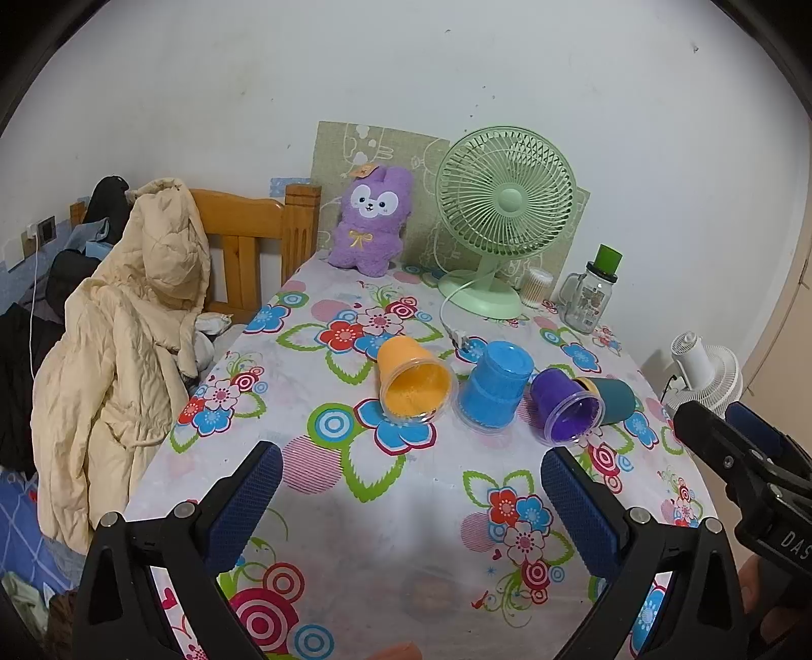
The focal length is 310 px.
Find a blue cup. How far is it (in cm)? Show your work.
Pixel: (492, 393)
Edges: (477, 425), (513, 344)
Span in the image = √((513 - 477)² + (425 - 344)²) = 89 px
Real span ≈ 9.2 cm
Depth = focal length × real span / span in the image = 310 × 9.2 / 89 = 32.0 cm
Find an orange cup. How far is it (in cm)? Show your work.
Pixel: (415, 381)
Edges: (383, 408), (431, 354)
Span in the image = √((431 - 383)² + (408 - 354)²) = 72 px
Real span ≈ 7.1 cm
Depth = focal length × real span / span in the image = 310 × 7.1 / 72 = 30.6 cm
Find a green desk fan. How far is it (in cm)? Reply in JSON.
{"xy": [506, 186], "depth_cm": 37.4}
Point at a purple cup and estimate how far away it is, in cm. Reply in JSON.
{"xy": [556, 388], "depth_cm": 31.6}
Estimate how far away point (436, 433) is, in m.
0.307
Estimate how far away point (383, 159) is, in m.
0.539
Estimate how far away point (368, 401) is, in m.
0.325
